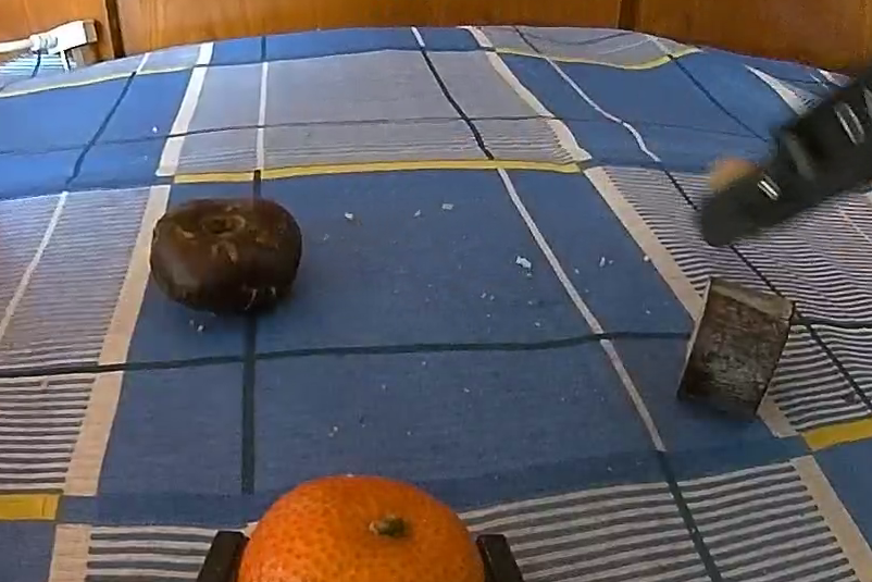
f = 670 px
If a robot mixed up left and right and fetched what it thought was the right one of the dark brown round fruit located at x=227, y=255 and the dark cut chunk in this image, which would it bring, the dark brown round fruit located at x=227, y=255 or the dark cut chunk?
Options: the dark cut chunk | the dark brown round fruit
the dark brown round fruit
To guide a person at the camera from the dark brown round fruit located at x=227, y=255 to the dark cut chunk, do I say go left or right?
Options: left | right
right
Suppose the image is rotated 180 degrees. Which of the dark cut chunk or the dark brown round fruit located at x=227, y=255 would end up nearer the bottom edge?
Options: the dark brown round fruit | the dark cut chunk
the dark brown round fruit
